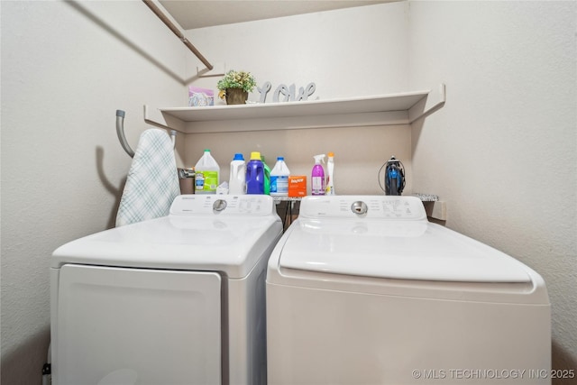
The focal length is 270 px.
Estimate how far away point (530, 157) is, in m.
0.84
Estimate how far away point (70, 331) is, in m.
0.79
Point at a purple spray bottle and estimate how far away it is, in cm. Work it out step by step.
Location: (317, 176)
Opposite edges: (316, 194), (319, 155)
Span in pixels = √((319 - 316)² + (194 - 155)²) = 39 px
Real span ≈ 21.7 cm
Distance = focal length × real span / span in pixels = 270 × 21.7 / 39 = 150.2 cm
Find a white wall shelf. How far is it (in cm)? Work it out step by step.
Location: (298, 114)
Opposite edges: (147, 122), (442, 103)
Span in pixels = √((442 - 147)² + (122 - 103)²) = 296 px
Real span ≈ 179.3 cm
Distance = focal length × real span / span in pixels = 270 × 179.3 / 296 = 163.6 cm
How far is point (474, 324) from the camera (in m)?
0.67
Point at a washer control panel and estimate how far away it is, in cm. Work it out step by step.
Location: (363, 207)
Opposite edges: (300, 206), (424, 208)
Span in pixels = √((424 - 300)² + (208 - 206)²) = 124 px
Real span ≈ 56.5 cm
Distance = focal length × real span / span in pixels = 270 × 56.5 / 124 = 123.0 cm
